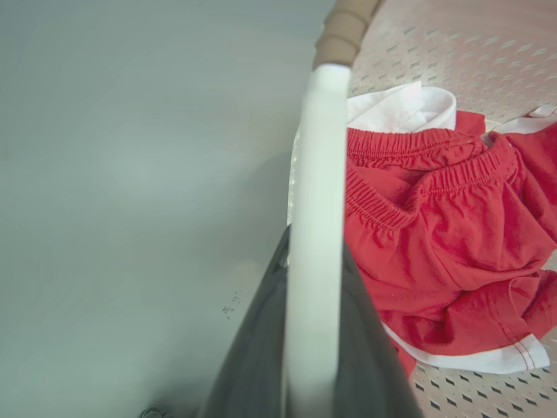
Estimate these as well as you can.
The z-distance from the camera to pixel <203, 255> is 0.353 m.
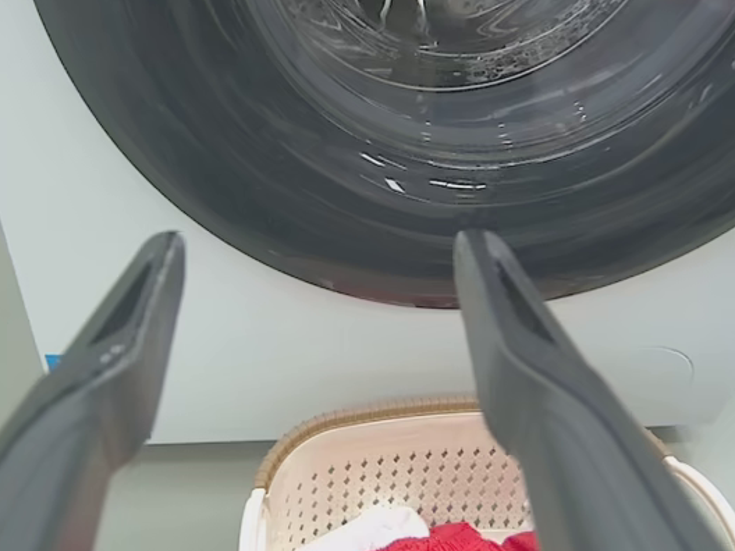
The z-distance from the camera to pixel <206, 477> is 0.592 m.
